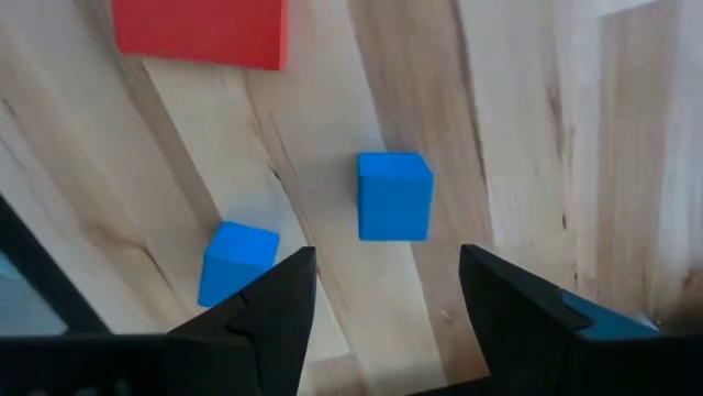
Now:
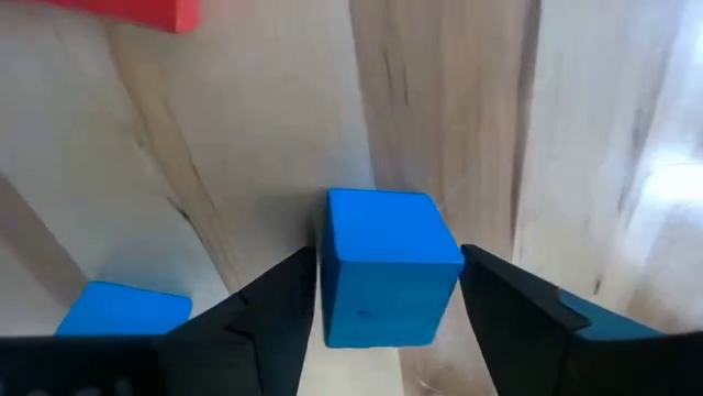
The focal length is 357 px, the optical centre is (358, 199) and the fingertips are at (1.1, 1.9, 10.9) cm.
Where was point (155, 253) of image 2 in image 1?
[260, 202]
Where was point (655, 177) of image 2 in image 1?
[579, 133]
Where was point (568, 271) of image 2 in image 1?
[536, 207]
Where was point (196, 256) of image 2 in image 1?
[282, 203]
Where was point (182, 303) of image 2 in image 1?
[275, 235]
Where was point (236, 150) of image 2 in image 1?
[306, 132]
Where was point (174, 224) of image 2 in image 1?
[271, 182]
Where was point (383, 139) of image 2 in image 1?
[387, 117]
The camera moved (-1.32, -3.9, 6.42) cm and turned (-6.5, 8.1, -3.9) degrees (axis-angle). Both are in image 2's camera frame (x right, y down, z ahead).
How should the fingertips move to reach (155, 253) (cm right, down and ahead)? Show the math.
Match in image 1: (260, 202)
Lens distortion: small
Corrected for the turn = (260, 202) rotated by (6.5, -8.1, 3.9) degrees = (204, 152)
Parallax in y = 152 − 253 = -101 px
Pixels from centre = 152 − 199 = -47 px
Depth = (focal length × move down − pixels from centre × move ahead) / parallax = (357 × (-3.9) − (-47) × 6.42) / (-101) = (-1392.3 − (-301.74)) / (-101) = -1090.56 / (-101) = 10.8 cm
Right of the camera = (x − centre x) × depth / focal length = (155 − 358) × 10.8 / 357 = -6.1 cm
Down from the camera = (y − centre y) × depth / focal length = (253 − 199) × 10.8 / 357 = 1.6 cm
From the fingertips = (right, down, depth) − fingertips = (-6.1, 1.6, 10.8) − (1.1, 1.9, 10.9) = (-7.2, -0.3, -0.1) cm
Between the fingers? no
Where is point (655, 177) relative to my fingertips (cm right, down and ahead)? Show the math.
Match in image 1: (579, 133)
Lens distortion: small
Corrected for the turn = (579, 133) rotated by (6.5, -8.1, 3.9) degrees = (524, 110)
Parallax in x = 524 − 655 = -131 px
Pixels from centre = 524 − 358 = 166 px
Depth = (focal length × move right − pixels from centre × move ahead) / parallax = (357 × (-1.32) − 166 × 6.42) / (-131) = (-471.24 − 1065.72) / (-131) = -1536.96 / (-131) = 11.7 cm
Right of the camera = (x − centre x) × depth / focal length = (655 − 358) × 11.7 / 357 = 9.7 cm
Down from the camera = (y − centre y) × depth / focal length = (177 − 199) × 11.7 / 357 = -0.7 cm
From the fingertips = (right, down, depth) − fingertips = (9.7, -0.7, 11.7) − (1.1, 1.9, 10.9) = (8.6, -2.6, 0.8) cm
Between the fingers? no
